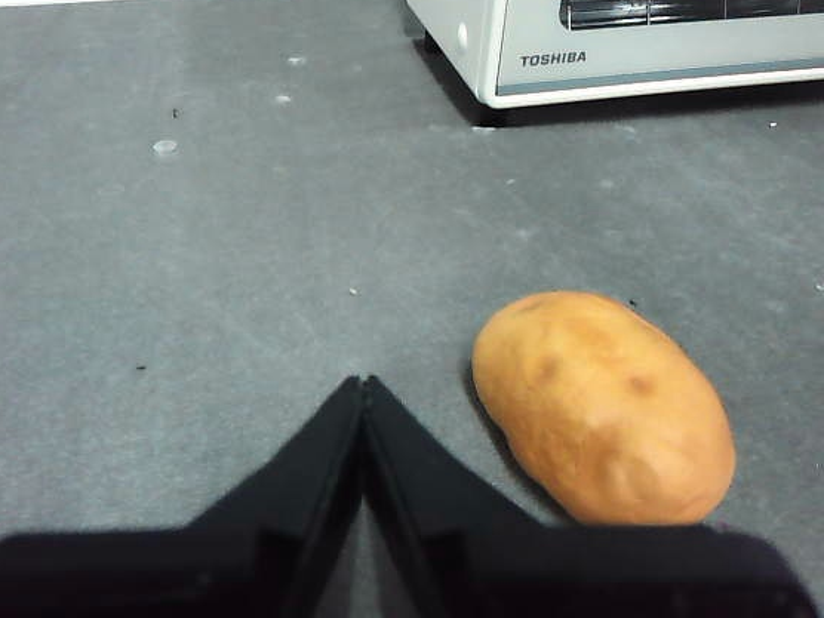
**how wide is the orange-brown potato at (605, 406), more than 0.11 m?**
No.

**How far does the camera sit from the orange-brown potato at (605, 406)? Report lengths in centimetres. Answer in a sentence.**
The range from the camera to the orange-brown potato at (605, 406) is 19.5 cm.

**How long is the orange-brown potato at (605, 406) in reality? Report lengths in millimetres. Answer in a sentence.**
The longest side of the orange-brown potato at (605, 406) is approximately 90 mm.

